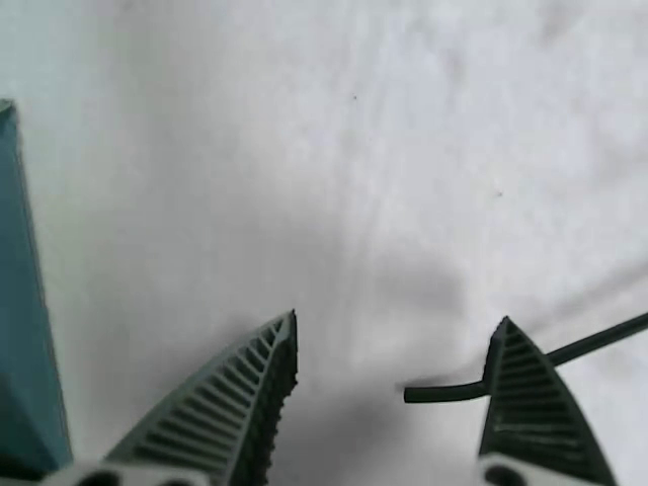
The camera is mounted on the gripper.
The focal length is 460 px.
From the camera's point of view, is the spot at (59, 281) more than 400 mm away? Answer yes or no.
No.
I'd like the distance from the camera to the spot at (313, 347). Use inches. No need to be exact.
The camera sees the spot at (313, 347) at a depth of 6 in.
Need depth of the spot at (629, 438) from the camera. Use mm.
In this image, the depth of the spot at (629, 438) is roughly 127 mm.
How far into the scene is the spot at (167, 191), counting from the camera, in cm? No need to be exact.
The range from the camera to the spot at (167, 191) is 15 cm.
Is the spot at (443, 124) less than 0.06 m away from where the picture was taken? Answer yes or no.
No.
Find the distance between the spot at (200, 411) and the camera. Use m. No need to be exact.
Seen from the camera, the spot at (200, 411) lies at a depth of 0.09 m.
